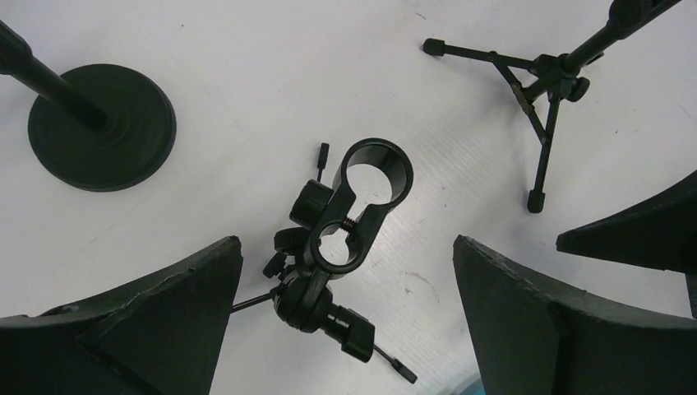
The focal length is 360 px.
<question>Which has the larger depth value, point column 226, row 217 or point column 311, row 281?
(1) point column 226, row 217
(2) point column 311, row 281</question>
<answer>(1) point column 226, row 217</answer>
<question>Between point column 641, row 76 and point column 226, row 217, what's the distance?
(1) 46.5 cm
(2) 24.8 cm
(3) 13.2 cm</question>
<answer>(1) 46.5 cm</answer>
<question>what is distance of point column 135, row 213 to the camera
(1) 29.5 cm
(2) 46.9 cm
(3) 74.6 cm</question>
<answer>(1) 29.5 cm</answer>
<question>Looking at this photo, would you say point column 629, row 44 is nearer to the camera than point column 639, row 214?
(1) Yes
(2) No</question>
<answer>(2) No</answer>
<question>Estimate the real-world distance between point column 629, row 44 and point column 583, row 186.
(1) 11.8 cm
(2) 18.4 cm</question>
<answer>(2) 18.4 cm</answer>
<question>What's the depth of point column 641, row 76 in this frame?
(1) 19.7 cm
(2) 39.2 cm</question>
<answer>(2) 39.2 cm</answer>
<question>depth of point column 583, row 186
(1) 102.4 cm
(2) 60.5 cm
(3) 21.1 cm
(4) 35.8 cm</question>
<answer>(4) 35.8 cm</answer>
